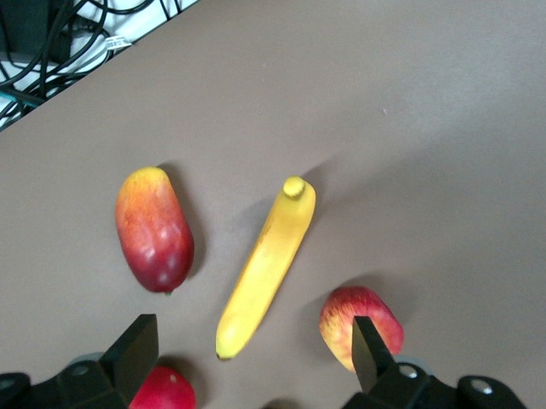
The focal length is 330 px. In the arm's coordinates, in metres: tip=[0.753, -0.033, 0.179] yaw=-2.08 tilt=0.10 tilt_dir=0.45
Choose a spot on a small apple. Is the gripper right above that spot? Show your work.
Small apple: pixel (165, 389)
Spot straight below the gripper: (277, 270)
Offset right in the picture ≈ -0.108 m
Offset up in the picture ≈ -0.116 m
Picture right, in the arm's axes = (cos(yaw), sin(yaw)) = (cos(-2.08), sin(-2.08)) = (-0.487, -0.873)
Picture up, in the arm's axes = (-sin(yaw), cos(yaw)) = (0.873, -0.487)
Move = offset right · picture right + offset up · picture up = -0.108 · (-0.487, -0.873) + (-0.116) · (0.873, -0.487) = (-0.049, 0.151) m
Goal = tip + move = (0.753, -0.033) + (-0.049, 0.151) = (0.704, 0.118) m
Length of the move = √((-0.049)² + 0.151²) = 0.159 m
Lined up (within 0.02 m)? 0.159 ≥ 0.02, so no
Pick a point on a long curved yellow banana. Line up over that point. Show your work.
Long curved yellow banana: pixel (266, 267)
Spot straight below the gripper: (277, 270)
Offset right in the picture ≈ -0.009 m
Offset up in the picture ≈ 0.002 m
Picture right, in the arm's axes = (cos(yaw), sin(yaw)) = (cos(-2.08), sin(-2.08)) = (-0.487, -0.873)
Picture up, in the arm's axes = (-sin(yaw), cos(yaw)) = (0.873, -0.487)
Move = offset right · picture right + offset up · picture up = -0.009 · (-0.487, -0.873) + 0.002 · (0.873, -0.487) = (0.006, 0.007) m
Goal = tip + move = (0.753, -0.033) + (0.006, 0.007) = (0.759, -0.026) m
Length of the move = √(0.006² + 0.007²) = 0.009 m
Lined up already (within 0.02 m)? 0.009 < 0.02, so yes
